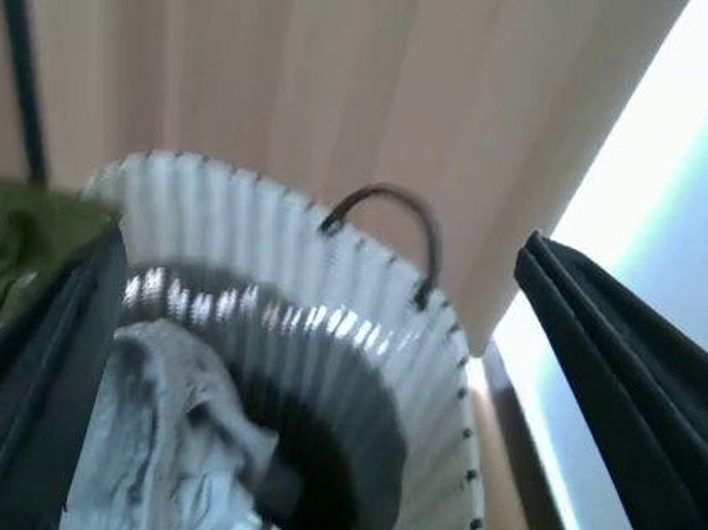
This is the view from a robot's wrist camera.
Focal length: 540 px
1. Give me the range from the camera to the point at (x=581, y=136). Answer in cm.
Close to 81.4cm.
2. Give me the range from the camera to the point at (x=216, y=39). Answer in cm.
Close to 76.7cm.
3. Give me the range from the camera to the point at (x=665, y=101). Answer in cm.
Close to 74.0cm.
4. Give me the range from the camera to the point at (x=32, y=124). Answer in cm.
Close to 53.2cm.
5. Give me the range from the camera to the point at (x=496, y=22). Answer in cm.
Close to 75.7cm.
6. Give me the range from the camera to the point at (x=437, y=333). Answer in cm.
Close to 49.6cm.
